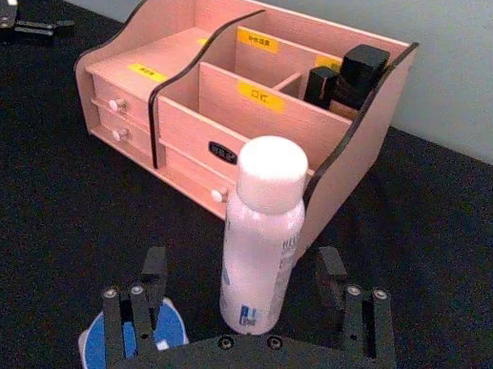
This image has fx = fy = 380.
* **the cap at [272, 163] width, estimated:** 33 millimeters
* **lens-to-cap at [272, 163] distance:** 185 millimeters
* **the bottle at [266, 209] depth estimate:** 190 millimeters
